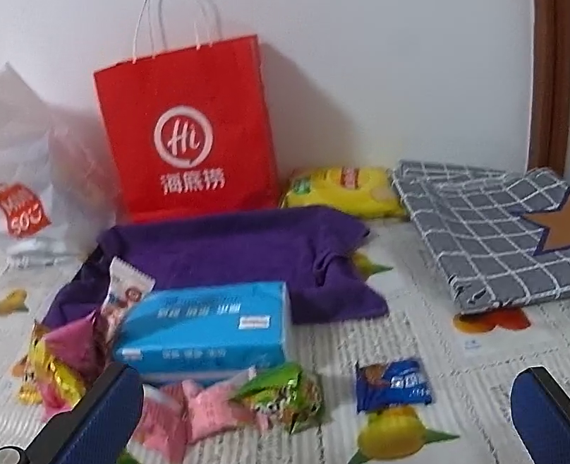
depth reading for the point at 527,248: 0.462m.
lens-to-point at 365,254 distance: 0.533m.
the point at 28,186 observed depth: 0.560m.
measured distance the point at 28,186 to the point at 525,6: 0.817m.
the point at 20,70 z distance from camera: 0.616m.
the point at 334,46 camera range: 0.614m.
